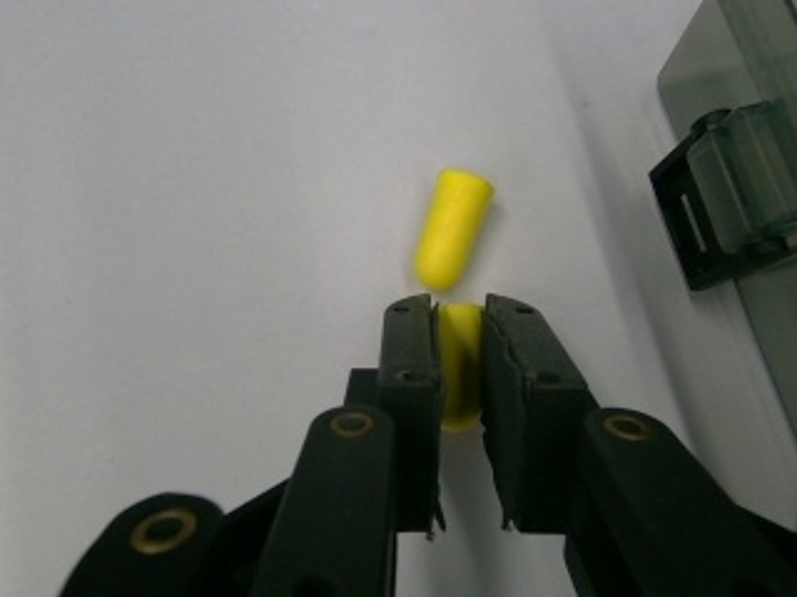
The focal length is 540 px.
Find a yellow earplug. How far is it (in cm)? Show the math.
Position in the image: (462, 374)
Opposite edges: (460, 304), (460, 431)
Size in pixels = 431 - 304 = 127 px
Actual size ≈ 2.1 cm
Depth = focal length × actual size / size in pixels = 540 × 2.1 / 127 = 8.9 cm
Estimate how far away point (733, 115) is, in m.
0.087
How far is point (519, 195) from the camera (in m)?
0.122
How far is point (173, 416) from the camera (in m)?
0.116
